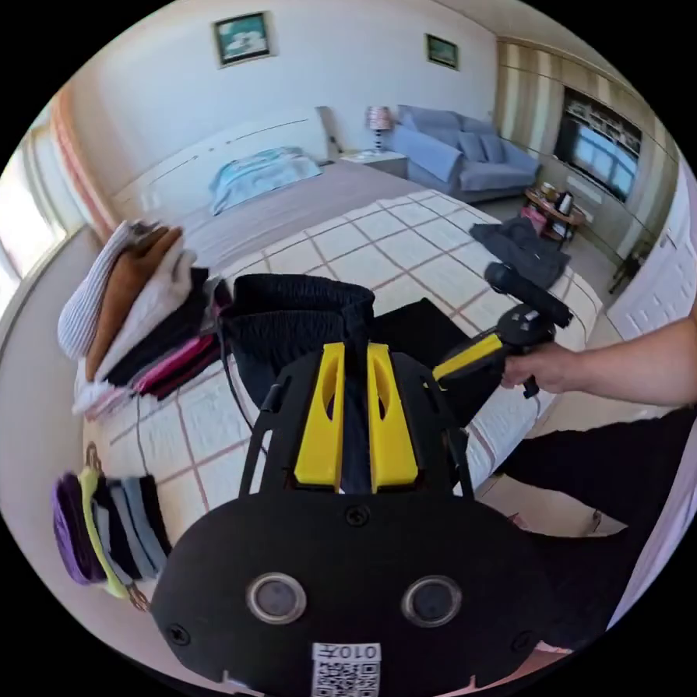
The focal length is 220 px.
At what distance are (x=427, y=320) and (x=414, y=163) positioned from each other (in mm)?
2148

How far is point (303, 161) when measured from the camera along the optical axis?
4.221 ft

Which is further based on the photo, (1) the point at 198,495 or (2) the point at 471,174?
(2) the point at 471,174

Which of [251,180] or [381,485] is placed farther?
[251,180]

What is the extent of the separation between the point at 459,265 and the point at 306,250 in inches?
20.51

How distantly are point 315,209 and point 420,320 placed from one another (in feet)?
2.619

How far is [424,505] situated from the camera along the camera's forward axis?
47 mm

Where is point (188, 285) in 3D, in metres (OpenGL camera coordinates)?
(-0.349, 0.138, -0.388)

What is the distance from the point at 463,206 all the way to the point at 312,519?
3.884ft

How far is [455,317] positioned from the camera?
50.7cm

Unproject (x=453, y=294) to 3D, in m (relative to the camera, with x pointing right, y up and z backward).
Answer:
(0.287, 0.147, -0.546)

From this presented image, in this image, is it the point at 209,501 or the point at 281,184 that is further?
the point at 281,184

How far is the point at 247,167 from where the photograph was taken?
1189mm

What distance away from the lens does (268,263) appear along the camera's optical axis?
0.715m

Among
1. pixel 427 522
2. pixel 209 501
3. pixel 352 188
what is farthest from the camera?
pixel 352 188

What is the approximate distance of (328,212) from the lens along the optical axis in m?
0.877

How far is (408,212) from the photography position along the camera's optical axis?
80.6cm

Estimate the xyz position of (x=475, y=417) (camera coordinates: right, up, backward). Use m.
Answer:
(0.254, -0.138, -0.381)

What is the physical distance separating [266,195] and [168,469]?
1.519 metres

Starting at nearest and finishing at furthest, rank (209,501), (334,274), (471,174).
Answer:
1. (209,501)
2. (334,274)
3. (471,174)

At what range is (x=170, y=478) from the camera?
366mm

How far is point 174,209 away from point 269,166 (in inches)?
37.78

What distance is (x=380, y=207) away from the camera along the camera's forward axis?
84.8cm
